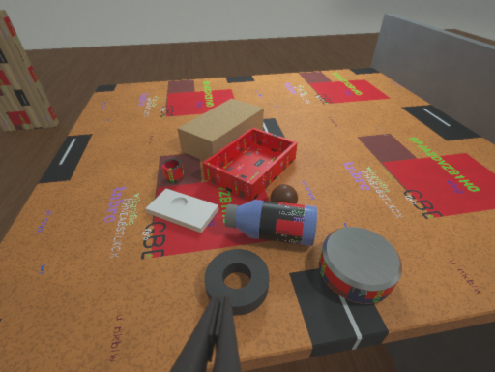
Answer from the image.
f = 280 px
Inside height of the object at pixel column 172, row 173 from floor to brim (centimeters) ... 2.4 cm
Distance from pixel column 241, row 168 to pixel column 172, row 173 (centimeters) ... 11.5 cm
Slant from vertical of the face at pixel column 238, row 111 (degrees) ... 90 degrees
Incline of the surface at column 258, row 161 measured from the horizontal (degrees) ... 0 degrees
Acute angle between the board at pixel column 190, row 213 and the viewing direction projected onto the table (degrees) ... 65 degrees
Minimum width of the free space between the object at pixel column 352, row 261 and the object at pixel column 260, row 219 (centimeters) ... 1.1 cm
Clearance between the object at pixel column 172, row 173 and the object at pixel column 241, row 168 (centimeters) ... 3.4 cm
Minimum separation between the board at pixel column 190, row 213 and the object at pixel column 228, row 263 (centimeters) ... 5.6 cm
